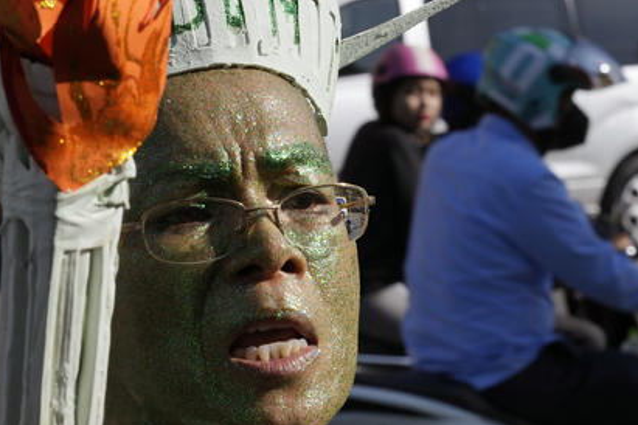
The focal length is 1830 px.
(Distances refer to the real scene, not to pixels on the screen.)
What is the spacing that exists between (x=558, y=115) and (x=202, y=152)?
316 cm

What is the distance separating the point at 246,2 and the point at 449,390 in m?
3.07

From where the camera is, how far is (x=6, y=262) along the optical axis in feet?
3.82

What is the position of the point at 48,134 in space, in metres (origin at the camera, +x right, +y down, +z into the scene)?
(-0.16, -0.05, 1.10)

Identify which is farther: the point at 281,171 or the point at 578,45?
the point at 578,45

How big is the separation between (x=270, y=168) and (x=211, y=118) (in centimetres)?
6

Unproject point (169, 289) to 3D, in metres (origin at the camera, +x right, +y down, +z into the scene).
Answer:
(-0.12, 0.06, 1.48)

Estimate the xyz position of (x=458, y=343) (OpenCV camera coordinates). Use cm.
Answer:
(34, 32, 450)

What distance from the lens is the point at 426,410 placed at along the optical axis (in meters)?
4.53

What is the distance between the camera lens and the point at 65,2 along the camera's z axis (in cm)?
106

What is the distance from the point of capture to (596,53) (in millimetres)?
4882

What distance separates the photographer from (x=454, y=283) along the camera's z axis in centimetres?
451

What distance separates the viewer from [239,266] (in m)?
1.48

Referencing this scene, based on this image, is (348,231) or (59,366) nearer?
(59,366)

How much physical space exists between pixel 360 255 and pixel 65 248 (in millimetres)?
4322

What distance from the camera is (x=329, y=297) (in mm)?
1509

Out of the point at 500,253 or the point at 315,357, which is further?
the point at 500,253

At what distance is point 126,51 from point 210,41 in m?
0.44

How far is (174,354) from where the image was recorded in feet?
4.85

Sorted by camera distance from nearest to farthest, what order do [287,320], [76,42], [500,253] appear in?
[76,42] → [287,320] → [500,253]

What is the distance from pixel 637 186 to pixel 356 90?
2.74 m

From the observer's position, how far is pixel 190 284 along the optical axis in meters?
1.48

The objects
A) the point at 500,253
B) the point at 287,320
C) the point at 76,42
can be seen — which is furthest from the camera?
the point at 500,253
